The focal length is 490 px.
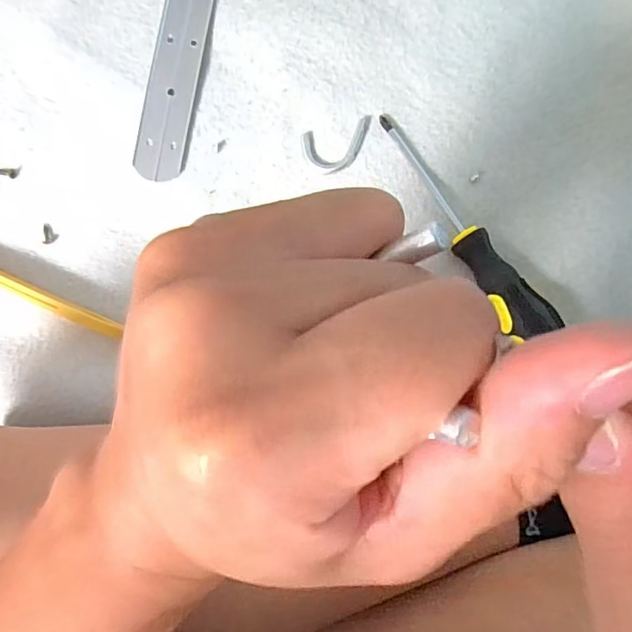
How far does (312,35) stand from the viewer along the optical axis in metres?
0.341

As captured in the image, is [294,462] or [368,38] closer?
[294,462]

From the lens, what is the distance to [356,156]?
33.4cm

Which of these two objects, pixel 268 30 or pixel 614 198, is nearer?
pixel 614 198

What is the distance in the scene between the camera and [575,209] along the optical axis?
0.314 metres

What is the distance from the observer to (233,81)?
0.346 meters

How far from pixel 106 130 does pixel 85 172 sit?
33mm

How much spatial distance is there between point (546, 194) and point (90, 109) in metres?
0.320

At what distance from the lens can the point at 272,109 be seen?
1.124ft

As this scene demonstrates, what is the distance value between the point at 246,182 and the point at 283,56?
0.093 meters

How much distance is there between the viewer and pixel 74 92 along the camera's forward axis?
353 millimetres

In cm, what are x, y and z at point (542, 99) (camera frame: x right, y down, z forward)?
(15.1, -14.4, 32.5)

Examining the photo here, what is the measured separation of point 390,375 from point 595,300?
0.979ft

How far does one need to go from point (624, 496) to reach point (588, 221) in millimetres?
275

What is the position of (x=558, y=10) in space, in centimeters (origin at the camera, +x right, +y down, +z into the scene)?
(16.3, -20.6, 32.8)

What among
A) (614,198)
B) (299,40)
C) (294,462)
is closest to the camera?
(294,462)

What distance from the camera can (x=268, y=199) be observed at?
1.107ft

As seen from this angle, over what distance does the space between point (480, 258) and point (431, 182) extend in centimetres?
6.2

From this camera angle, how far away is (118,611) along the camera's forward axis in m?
0.118

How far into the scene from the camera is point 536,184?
32.2 cm

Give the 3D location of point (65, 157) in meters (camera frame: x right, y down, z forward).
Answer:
(-0.176, -0.112, 0.346)

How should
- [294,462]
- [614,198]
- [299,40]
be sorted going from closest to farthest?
1. [294,462]
2. [614,198]
3. [299,40]

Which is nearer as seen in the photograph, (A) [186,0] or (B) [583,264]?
(B) [583,264]
